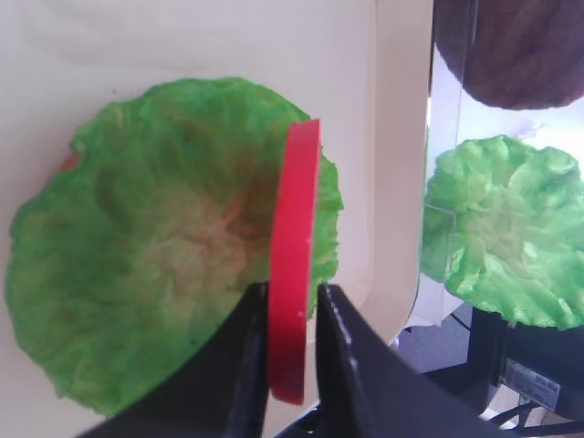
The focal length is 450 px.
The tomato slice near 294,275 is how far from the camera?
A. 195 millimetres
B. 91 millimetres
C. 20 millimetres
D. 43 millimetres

B

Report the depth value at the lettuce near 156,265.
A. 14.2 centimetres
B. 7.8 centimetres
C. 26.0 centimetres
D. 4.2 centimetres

A

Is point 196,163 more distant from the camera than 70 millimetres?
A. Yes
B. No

A

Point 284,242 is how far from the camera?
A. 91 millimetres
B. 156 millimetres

A

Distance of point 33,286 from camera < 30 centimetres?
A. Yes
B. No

A

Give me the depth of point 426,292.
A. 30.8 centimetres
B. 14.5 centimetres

A

